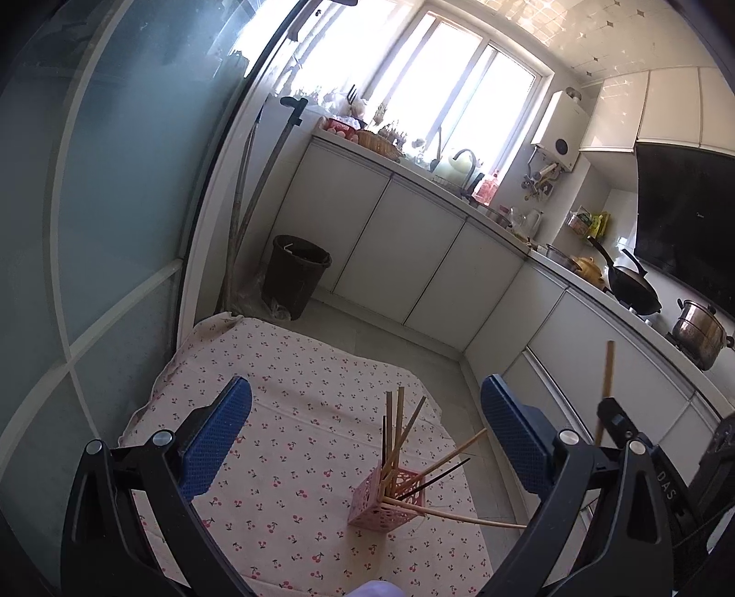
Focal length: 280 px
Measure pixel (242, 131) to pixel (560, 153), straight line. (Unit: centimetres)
194.4cm.
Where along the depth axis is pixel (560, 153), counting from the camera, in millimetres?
1377mm.
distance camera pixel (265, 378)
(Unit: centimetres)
51.0cm.
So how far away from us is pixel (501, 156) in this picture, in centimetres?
164.8cm.
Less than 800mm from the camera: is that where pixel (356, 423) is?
Yes.
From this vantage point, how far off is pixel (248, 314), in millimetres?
1012mm.
